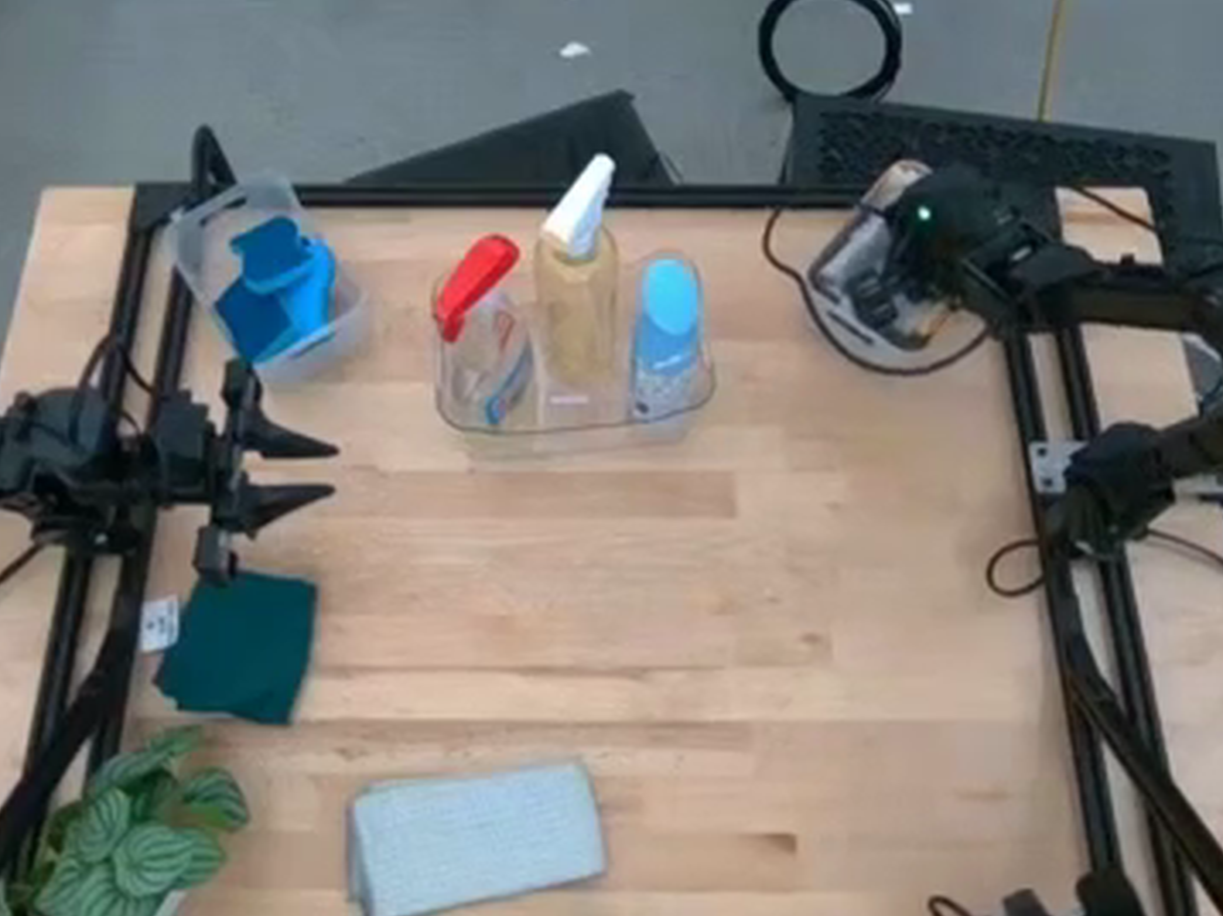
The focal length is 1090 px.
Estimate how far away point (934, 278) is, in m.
0.998
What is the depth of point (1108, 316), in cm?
82.0
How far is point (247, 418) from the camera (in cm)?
86.9
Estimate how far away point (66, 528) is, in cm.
90.8
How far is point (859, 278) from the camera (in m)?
1.042
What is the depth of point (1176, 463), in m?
0.838
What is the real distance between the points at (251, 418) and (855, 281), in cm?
56.8
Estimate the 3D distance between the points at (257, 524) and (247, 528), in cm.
2.5
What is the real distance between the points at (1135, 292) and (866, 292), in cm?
29.3
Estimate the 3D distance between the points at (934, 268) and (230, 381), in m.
0.627
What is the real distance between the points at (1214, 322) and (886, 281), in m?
0.349
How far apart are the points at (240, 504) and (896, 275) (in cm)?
63.7
